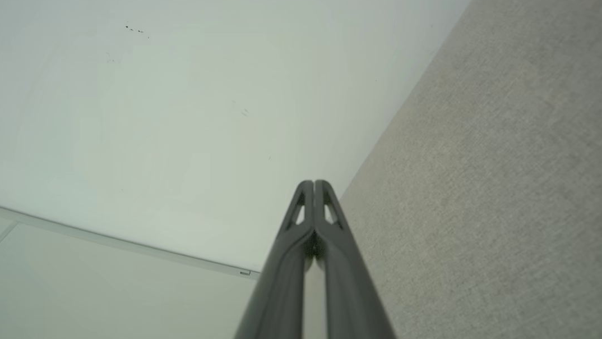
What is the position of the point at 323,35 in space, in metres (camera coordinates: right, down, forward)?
(0.043, -0.256, 0.527)

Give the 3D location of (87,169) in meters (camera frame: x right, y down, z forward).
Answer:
(-0.552, 0.001, 0.718)

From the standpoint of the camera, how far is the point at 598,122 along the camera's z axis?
14.0 centimetres

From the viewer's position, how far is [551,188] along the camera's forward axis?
0.155m

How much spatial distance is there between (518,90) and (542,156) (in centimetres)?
6.3

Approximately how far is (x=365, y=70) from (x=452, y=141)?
35.3 cm

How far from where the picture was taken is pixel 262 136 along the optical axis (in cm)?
63.9

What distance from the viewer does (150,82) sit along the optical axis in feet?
1.867

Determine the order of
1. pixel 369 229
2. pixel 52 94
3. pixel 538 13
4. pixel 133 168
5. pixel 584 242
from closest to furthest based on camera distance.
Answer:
1. pixel 584 242
2. pixel 538 13
3. pixel 369 229
4. pixel 52 94
5. pixel 133 168

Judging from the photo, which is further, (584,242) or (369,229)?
(369,229)

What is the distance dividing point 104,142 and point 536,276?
2.646 feet

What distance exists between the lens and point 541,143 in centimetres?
16.9

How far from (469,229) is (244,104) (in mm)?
496

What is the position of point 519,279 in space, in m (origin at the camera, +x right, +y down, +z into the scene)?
(0.132, 0.066, 0.157)

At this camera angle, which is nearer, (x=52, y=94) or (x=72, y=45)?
(x=72, y=45)

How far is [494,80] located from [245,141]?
0.512m

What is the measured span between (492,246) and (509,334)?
0.175 feet

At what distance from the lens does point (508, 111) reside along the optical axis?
0.662 feet

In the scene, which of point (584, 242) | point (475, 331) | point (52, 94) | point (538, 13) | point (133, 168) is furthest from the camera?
point (133, 168)

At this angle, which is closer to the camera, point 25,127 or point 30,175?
point 25,127

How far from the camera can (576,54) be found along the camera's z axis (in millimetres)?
163

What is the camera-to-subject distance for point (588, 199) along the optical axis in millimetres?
135

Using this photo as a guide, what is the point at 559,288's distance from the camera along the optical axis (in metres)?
0.136
